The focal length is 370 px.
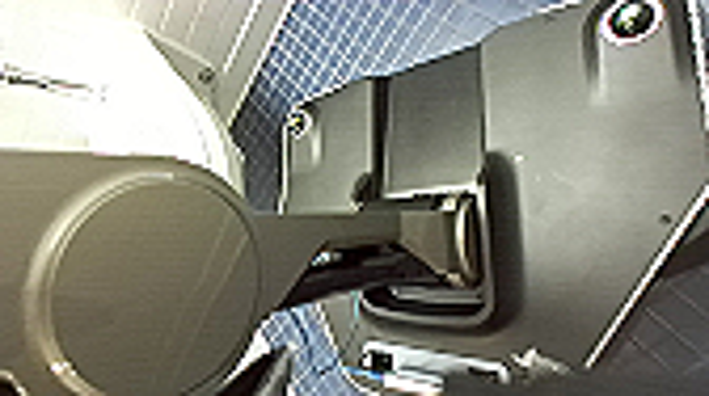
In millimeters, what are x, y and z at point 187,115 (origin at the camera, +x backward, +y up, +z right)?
(-760, 177, -324)

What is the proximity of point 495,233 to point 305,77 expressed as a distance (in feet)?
2.796

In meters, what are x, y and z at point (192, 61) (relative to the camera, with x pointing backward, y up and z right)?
(-1.114, 0.426, -0.462)

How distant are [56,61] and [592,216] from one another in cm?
118.9

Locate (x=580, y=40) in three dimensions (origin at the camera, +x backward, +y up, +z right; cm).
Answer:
(-45.4, 20.1, 29.3)

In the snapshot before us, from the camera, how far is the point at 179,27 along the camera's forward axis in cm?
104.1

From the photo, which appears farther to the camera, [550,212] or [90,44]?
[90,44]

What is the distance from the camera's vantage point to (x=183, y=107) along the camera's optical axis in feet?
2.540

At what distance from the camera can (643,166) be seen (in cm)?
39.9

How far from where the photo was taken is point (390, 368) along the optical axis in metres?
0.560

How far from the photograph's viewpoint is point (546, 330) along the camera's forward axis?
0.438m

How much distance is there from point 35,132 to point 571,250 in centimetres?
129.6

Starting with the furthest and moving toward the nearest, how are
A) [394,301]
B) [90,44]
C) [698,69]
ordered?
[90,44] → [394,301] → [698,69]

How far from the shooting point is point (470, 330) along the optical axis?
1.620 ft

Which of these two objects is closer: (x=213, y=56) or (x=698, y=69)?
(x=698, y=69)

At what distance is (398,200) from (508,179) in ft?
0.531

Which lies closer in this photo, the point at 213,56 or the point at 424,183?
the point at 424,183

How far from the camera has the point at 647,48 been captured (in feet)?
1.342

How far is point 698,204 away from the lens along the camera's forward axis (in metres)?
0.368

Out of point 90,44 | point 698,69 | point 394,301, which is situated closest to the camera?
point 698,69

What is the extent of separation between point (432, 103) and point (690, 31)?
32.1 cm

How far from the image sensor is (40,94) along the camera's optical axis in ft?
3.175

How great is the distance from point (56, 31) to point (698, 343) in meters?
1.446
